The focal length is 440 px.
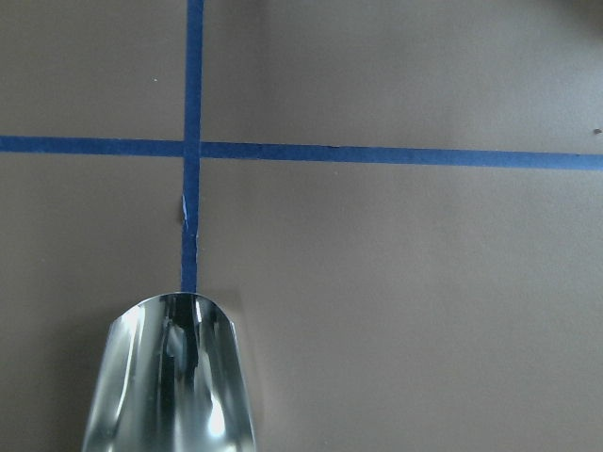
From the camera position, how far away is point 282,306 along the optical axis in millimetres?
278

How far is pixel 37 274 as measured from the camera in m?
0.271

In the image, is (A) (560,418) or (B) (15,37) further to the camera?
(A) (560,418)

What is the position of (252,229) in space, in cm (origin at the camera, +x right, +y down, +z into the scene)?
(-3.2, 0.3, 27.6)

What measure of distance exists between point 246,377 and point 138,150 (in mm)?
159

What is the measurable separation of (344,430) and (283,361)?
0.061 m

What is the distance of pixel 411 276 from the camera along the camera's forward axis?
28.2 cm

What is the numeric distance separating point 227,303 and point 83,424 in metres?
0.119

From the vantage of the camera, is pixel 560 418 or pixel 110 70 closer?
pixel 110 70

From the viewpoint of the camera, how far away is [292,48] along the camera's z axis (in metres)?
0.273

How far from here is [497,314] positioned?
286 millimetres

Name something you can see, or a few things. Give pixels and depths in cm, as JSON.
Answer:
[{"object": "shiny metal scoop", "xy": [171, 377], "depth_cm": 25.5}]

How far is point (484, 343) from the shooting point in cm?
28.6

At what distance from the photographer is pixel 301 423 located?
0.924ft

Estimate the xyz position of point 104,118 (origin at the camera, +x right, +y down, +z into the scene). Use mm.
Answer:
(-123, -66, 269)

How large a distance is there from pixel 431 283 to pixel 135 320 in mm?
186

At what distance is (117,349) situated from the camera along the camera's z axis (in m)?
0.253
